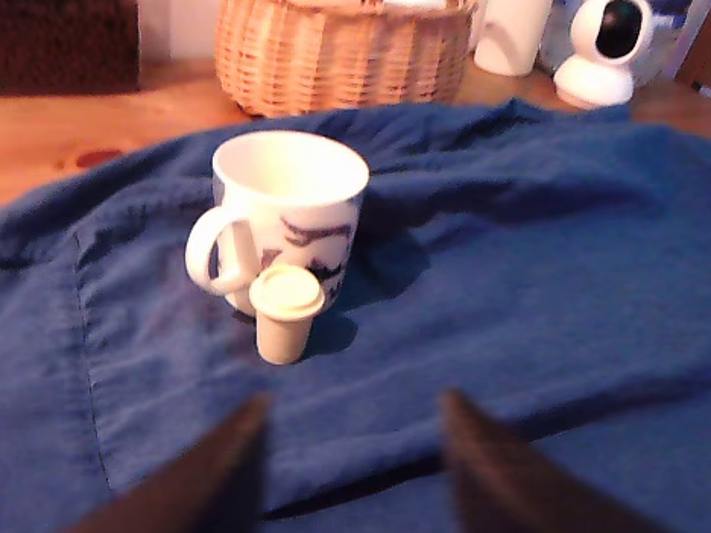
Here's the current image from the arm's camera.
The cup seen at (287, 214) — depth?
33.3 cm
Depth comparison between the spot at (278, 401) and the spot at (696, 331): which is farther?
the spot at (696, 331)
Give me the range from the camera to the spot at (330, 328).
37.5 cm
